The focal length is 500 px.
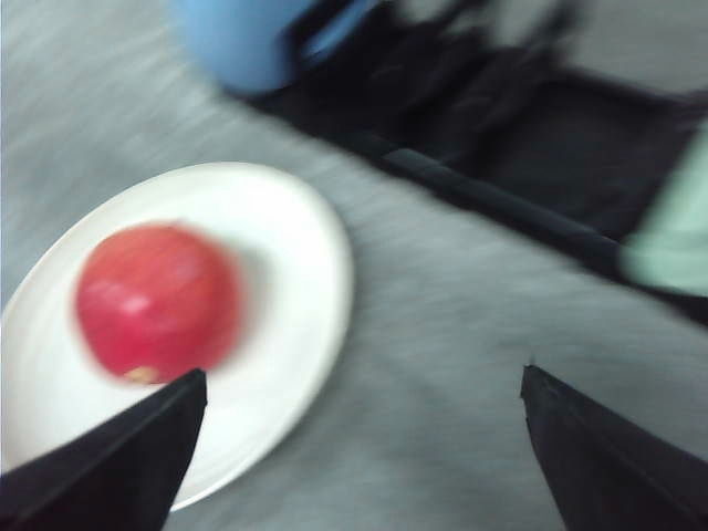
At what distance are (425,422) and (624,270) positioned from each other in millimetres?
118

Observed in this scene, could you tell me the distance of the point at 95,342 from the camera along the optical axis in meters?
0.227

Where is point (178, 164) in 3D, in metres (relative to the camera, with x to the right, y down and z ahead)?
(-0.134, -0.072, 0.364)

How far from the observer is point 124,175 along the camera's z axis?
368 millimetres

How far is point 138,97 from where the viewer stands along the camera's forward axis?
1.357ft

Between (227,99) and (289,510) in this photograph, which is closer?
(289,510)

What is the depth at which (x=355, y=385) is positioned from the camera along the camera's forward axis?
0.819 feet

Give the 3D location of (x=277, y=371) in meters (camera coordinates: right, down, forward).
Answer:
(-0.045, 0.055, 0.258)

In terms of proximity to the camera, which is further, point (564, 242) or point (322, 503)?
point (564, 242)

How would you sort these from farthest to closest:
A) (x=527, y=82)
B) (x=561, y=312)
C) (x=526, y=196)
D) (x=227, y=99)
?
(x=227, y=99) > (x=527, y=82) > (x=526, y=196) > (x=561, y=312)

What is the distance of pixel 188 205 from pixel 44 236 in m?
0.117

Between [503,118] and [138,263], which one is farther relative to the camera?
[503,118]

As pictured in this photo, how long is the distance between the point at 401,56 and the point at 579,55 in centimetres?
15.0

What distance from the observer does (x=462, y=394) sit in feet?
0.775

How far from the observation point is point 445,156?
0.279 metres

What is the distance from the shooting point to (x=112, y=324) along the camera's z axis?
0.222 meters

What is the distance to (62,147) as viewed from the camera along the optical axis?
1.314 feet

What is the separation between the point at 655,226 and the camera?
219 millimetres

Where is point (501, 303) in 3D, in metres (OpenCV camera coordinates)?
(0.071, 0.020, 0.256)

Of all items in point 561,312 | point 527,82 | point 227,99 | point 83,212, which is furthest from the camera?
point 227,99

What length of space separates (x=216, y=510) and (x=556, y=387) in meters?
0.186

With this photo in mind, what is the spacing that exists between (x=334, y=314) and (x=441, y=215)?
91 mm

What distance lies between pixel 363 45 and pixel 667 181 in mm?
221
